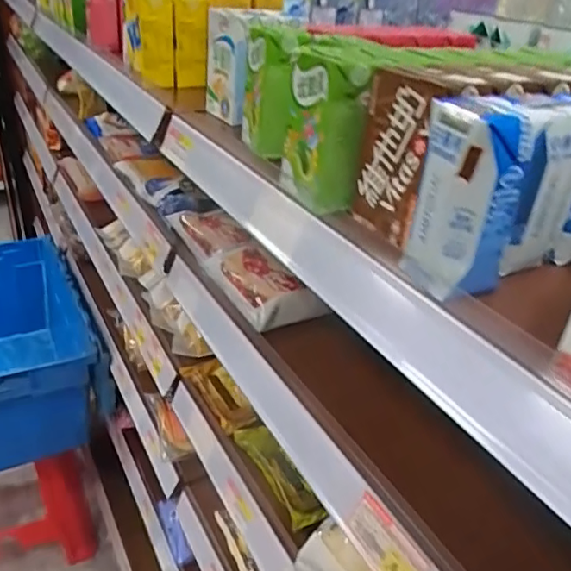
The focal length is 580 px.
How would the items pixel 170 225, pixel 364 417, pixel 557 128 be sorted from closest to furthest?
pixel 557 128
pixel 364 417
pixel 170 225

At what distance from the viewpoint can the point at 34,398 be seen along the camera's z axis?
122.1cm

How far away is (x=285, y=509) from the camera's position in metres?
0.624

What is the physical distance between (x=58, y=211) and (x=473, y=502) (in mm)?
1507

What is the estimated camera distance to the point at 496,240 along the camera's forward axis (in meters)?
0.311

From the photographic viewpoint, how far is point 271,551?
24.46 inches

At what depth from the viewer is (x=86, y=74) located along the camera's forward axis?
1.107 meters

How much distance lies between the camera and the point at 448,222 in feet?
1.003

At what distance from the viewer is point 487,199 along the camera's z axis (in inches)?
11.53

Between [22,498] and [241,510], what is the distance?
57.68 inches

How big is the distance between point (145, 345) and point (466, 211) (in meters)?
0.754

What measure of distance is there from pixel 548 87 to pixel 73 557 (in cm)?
188.0

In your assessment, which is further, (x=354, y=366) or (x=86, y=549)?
(x=86, y=549)

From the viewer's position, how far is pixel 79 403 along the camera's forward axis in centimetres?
126.9

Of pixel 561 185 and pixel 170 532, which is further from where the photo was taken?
pixel 170 532

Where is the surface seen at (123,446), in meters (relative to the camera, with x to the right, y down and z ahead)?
(-0.398, 0.395, 1.420)

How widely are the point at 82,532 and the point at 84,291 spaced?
2.691ft

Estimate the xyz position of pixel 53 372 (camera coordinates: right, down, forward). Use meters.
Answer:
(-0.487, 0.182, 1.212)

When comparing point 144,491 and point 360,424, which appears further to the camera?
point 144,491

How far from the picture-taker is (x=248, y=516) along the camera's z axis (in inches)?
25.96

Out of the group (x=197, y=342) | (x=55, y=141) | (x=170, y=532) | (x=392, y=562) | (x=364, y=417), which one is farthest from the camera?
(x=55, y=141)

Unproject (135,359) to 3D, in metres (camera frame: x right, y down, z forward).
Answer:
(-0.311, 0.153, 1.202)

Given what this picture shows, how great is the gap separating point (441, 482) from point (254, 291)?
0.255 m
